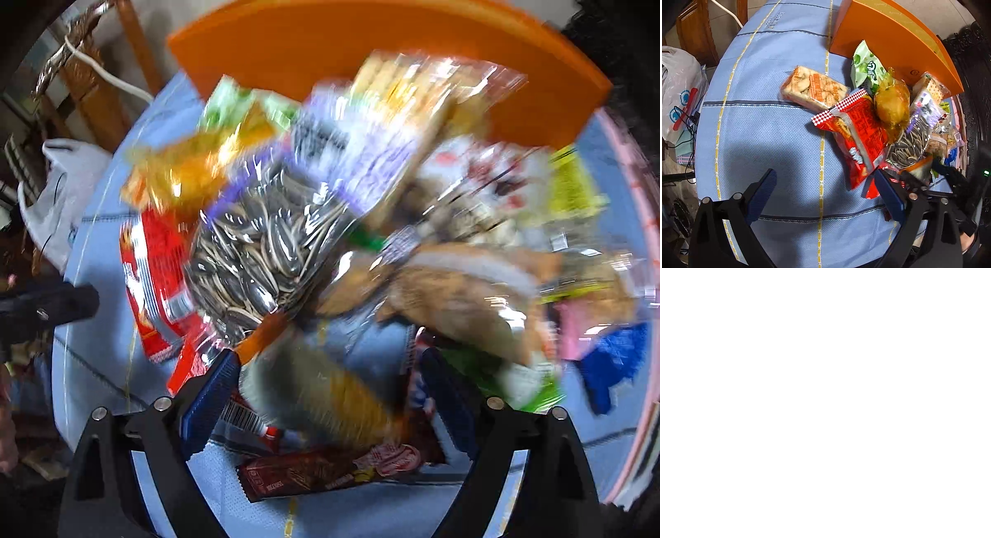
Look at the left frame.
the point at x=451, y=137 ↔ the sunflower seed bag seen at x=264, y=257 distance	10.1 cm
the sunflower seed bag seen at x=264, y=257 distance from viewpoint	9.3 cm
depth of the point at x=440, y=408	8.0 cm
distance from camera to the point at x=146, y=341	12.7 cm
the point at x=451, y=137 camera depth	9.8 cm
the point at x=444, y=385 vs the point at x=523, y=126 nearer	the point at x=444, y=385
